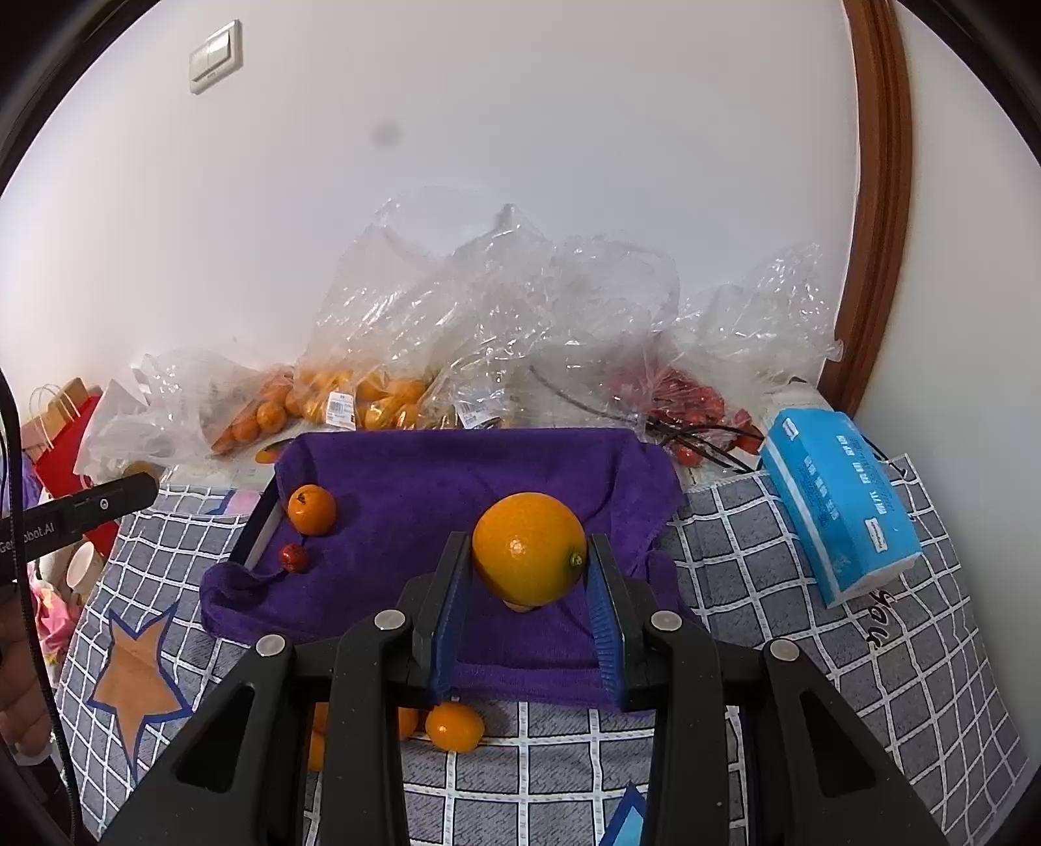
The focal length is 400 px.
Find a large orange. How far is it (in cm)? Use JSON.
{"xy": [529, 556], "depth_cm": 10.1}
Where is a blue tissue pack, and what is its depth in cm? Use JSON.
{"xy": [840, 500], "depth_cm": 21.4}
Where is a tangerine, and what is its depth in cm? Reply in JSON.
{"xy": [311, 509], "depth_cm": 28.8}
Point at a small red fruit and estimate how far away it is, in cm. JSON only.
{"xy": [295, 558], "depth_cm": 26.8}
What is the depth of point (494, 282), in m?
0.318
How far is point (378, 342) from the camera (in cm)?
39.0
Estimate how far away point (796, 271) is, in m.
0.307
